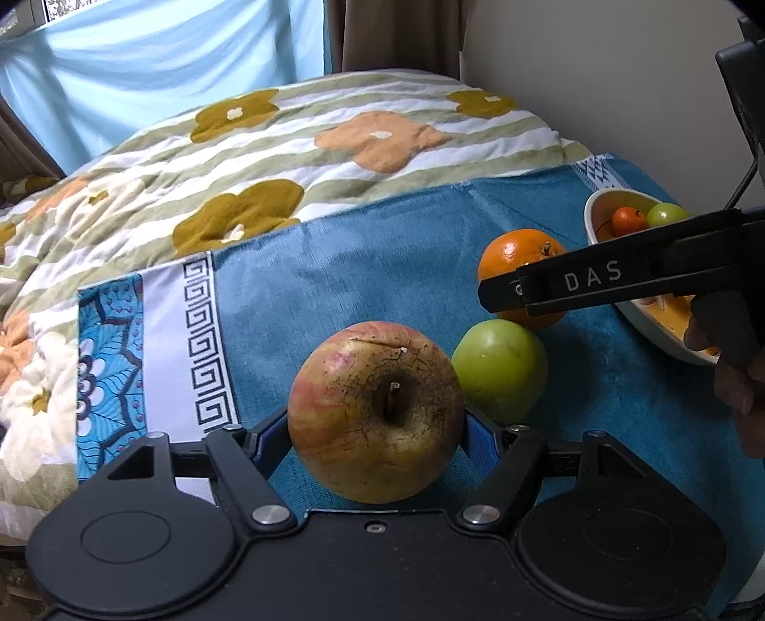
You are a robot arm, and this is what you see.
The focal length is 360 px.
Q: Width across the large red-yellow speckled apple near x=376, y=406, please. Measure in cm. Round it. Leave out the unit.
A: 6
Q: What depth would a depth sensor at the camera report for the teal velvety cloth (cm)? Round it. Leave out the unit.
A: 26
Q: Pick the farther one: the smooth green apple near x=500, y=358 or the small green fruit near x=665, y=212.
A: small green fruit
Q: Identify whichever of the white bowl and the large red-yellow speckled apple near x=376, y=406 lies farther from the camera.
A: white bowl
